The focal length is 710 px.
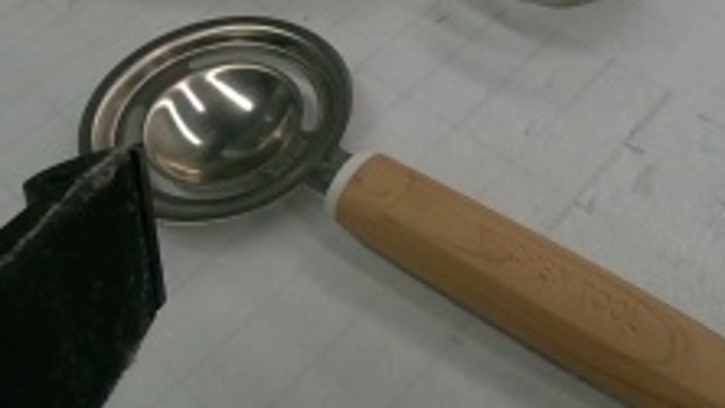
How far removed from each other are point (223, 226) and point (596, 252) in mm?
91

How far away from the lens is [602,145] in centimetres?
17.8

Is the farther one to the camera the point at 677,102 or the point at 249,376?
the point at 677,102

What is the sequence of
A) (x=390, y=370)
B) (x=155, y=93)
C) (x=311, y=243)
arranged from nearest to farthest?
1. (x=390, y=370)
2. (x=311, y=243)
3. (x=155, y=93)

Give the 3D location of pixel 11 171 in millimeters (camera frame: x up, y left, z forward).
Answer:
(10, 98, 205)

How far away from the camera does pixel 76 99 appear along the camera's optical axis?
0.22 meters

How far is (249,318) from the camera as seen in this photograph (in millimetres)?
168

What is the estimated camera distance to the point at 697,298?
0.495ft

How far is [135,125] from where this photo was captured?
0.19 metres

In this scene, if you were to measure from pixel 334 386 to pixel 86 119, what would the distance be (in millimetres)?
99

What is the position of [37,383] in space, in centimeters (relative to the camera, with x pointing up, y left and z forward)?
(-1.6, 3.0, 7.0)

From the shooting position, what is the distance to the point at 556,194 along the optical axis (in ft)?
0.56

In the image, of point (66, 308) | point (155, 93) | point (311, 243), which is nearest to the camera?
point (66, 308)

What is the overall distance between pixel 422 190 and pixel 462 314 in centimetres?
2.9

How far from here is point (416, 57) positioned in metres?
0.21

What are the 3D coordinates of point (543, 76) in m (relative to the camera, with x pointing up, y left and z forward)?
(0.036, -0.051, 0.194)

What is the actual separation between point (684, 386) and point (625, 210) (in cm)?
5.0

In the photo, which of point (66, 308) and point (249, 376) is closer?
point (66, 308)

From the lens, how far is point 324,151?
0.18 meters

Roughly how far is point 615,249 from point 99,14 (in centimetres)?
18.3

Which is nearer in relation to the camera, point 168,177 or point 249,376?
point 249,376

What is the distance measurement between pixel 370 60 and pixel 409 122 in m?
0.03

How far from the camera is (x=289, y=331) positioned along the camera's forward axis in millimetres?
164
